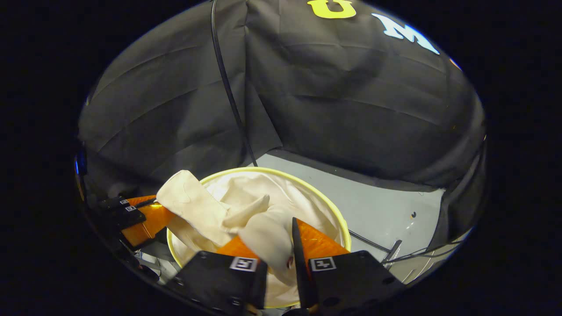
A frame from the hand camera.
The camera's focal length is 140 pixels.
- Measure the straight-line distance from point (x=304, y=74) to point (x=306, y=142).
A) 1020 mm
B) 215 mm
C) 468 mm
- C) 468 mm
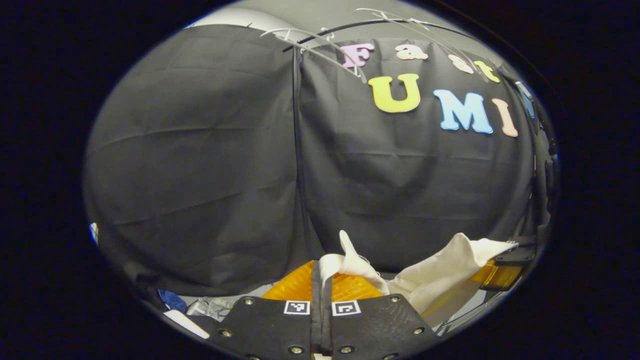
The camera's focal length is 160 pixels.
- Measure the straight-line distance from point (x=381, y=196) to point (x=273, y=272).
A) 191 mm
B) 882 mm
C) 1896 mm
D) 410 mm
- B) 882 mm
